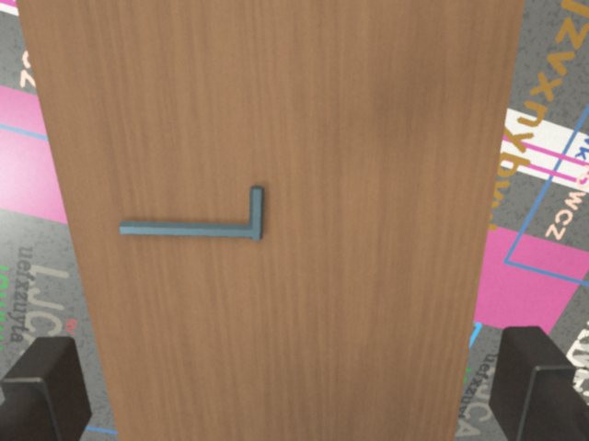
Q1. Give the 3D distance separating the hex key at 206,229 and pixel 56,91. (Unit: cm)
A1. Approx. 8.9cm

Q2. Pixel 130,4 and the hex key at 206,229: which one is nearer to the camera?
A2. Pixel 130,4

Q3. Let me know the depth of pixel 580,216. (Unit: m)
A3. Approx. 0.237m

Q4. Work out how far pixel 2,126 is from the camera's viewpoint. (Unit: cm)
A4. Approx. 20.2cm

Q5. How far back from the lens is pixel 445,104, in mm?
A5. Approx. 209mm

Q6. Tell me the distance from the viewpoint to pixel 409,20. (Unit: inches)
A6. Approx. 7.6in

